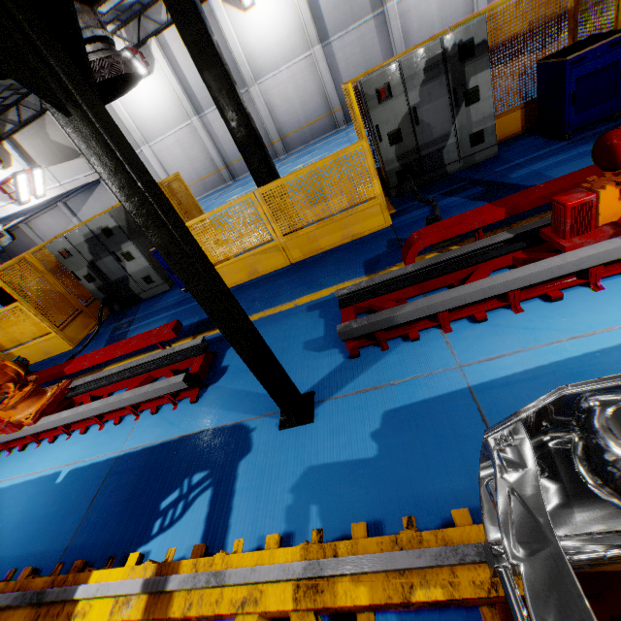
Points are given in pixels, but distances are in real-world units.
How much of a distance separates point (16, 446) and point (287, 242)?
562cm

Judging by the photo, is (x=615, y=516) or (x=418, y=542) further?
(x=418, y=542)

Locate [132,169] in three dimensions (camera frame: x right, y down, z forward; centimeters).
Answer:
(-103, -81, 179)

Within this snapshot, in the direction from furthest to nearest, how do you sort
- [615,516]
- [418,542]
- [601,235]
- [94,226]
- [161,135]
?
[161,135], [94,226], [601,235], [418,542], [615,516]

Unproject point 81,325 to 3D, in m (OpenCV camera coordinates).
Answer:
(-5.93, 0.39, 8.06)

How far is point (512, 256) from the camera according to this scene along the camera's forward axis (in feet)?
11.0

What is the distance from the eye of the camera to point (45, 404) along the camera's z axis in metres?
4.68

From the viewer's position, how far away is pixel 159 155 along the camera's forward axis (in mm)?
20109

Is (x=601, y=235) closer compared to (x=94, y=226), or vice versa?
(x=601, y=235)

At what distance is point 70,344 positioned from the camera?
7.66 metres

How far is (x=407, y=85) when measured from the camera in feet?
17.9

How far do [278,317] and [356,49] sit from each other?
18.8m

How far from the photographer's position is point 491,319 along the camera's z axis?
3021 millimetres

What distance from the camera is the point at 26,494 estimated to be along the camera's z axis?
3.93 metres

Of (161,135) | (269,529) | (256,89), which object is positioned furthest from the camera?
(161,135)

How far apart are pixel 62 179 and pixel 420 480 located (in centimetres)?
2359

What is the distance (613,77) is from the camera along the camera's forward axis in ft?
15.6

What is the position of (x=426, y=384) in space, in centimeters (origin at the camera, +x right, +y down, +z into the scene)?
(103, 66, 276)

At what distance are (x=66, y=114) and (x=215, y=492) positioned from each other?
9.65 ft

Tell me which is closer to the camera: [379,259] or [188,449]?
[188,449]

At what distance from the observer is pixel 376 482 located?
2.30 m

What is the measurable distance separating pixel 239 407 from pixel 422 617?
2417 mm

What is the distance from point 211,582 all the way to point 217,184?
22.4 meters
